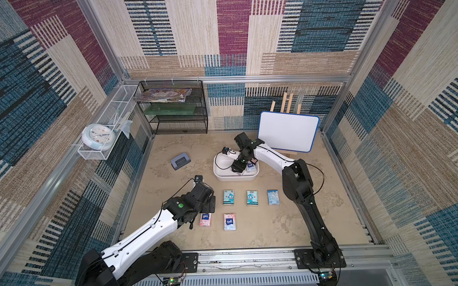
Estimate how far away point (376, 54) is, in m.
0.818
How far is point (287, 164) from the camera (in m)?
0.641
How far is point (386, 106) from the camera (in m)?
0.764
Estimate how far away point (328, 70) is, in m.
0.951
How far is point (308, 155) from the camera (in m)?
1.093
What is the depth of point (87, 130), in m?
0.654
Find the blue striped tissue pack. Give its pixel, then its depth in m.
(273, 197), 0.904 m
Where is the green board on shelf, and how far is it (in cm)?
(152, 108), 103.1 cm
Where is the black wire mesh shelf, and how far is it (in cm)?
(175, 107), 108.5 cm
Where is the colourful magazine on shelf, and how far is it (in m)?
(170, 95), 0.872 m
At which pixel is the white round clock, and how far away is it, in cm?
(100, 136), 68.4 cm
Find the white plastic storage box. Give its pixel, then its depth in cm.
(223, 171), 101.6 cm
